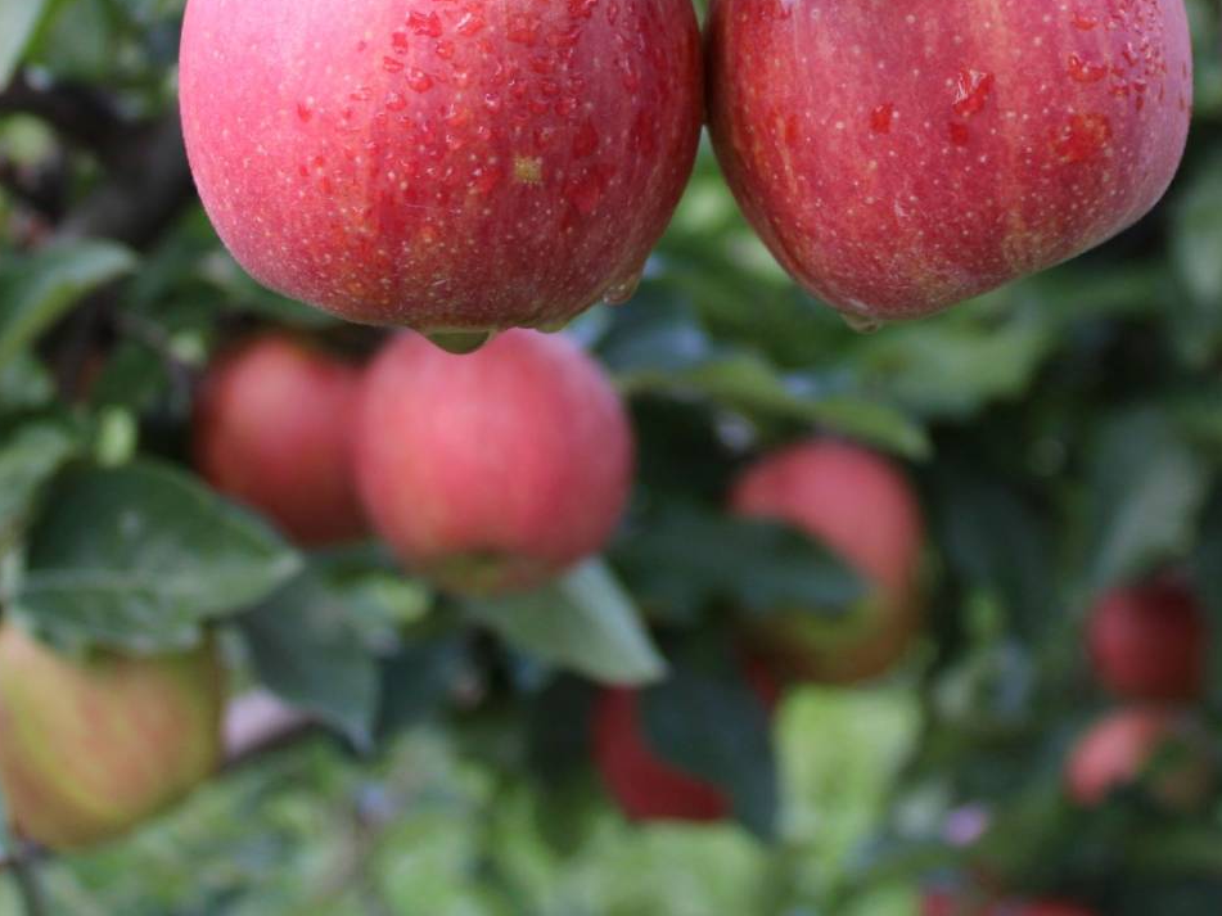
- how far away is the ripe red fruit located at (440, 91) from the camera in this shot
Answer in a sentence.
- Relative to the camera, the ripe red fruit located at (440, 91) sits at a depth of 14.6 in.
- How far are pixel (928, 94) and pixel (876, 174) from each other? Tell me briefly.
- Pixel (928, 94) and pixel (876, 174) are 0.6 in apart.
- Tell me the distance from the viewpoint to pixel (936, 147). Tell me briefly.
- The camera is separated from pixel (936, 147) by 15.3 in.
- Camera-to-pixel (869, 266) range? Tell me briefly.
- Pixel (869, 266) lies at roughly 15.7 in from the camera.
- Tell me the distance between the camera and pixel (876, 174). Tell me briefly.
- Looking through the camera, pixel (876, 174) is about 15.3 in away.
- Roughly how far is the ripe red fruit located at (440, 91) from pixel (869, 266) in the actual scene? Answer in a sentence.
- The actual distance between the ripe red fruit located at (440, 91) and pixel (869, 266) is close to 3.0 in.
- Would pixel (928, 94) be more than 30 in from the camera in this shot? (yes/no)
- No
